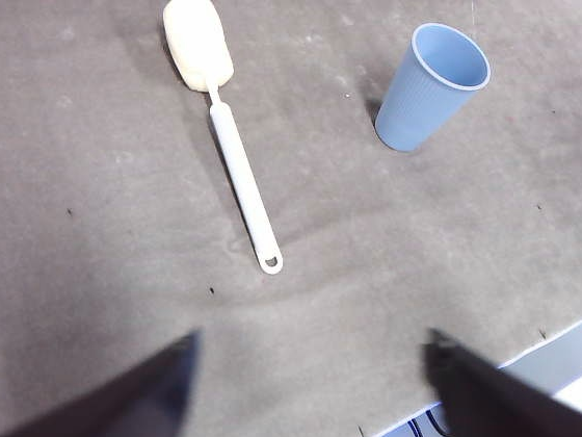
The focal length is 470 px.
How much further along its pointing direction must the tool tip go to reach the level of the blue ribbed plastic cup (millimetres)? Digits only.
326

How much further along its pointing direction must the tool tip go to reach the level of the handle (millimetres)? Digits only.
268

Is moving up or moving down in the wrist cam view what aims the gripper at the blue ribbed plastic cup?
up

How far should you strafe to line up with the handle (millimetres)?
left by 50

